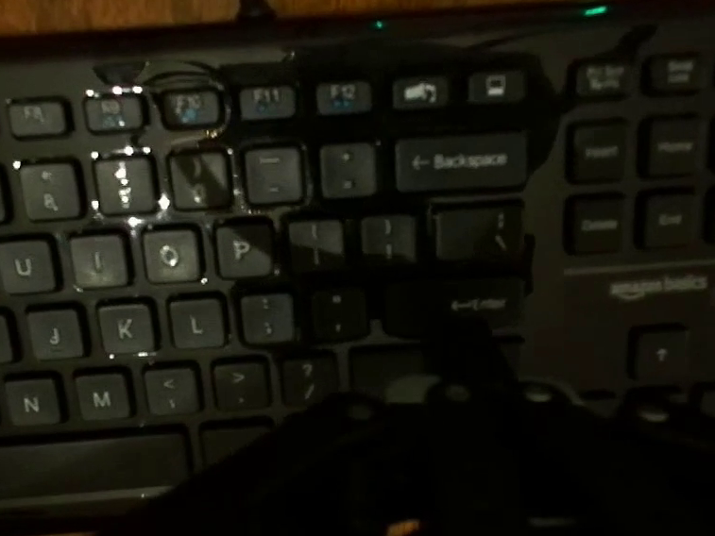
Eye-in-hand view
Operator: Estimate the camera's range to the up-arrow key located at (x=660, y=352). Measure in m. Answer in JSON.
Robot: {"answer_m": 0.193}
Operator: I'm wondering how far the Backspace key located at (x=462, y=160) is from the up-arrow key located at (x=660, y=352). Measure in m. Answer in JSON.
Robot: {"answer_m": 0.077}
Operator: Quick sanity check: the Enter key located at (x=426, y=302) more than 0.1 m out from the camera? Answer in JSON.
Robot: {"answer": true}
